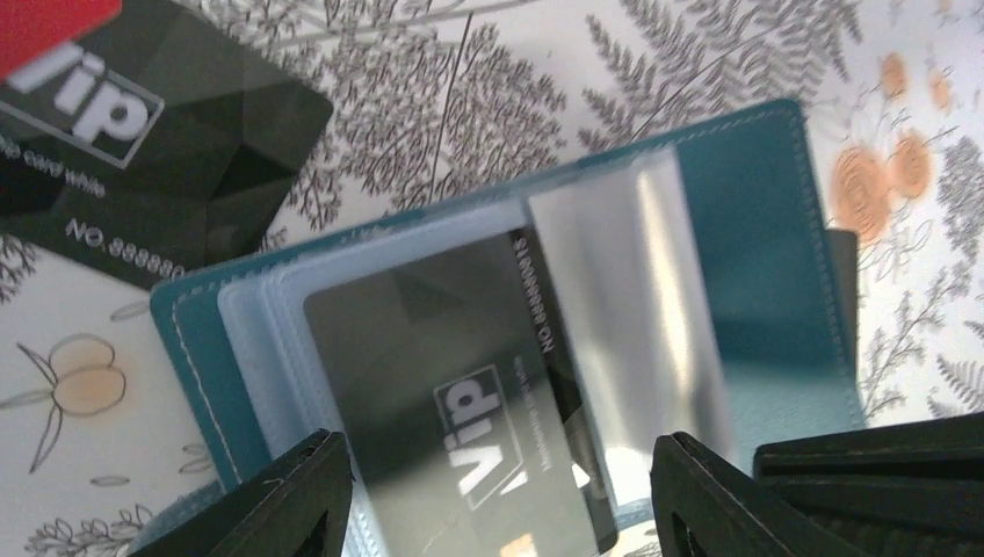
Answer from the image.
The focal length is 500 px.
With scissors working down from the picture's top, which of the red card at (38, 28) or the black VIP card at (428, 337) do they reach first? The red card.
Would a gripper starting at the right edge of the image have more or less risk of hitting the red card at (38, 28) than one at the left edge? Less.
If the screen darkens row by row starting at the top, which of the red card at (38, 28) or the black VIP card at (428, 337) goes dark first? The red card.
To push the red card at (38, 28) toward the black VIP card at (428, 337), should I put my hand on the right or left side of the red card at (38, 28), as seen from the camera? Left.
